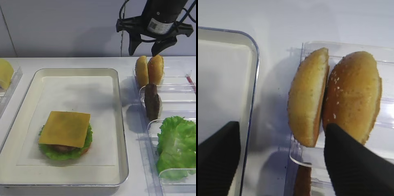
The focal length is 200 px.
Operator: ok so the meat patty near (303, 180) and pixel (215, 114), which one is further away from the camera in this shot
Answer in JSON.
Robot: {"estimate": "pixel (215, 114)"}
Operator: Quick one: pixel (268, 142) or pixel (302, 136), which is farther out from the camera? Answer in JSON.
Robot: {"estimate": "pixel (268, 142)"}
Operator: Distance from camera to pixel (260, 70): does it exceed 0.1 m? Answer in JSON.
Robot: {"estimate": true}
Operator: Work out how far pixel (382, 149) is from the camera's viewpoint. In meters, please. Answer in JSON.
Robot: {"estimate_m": 0.248}
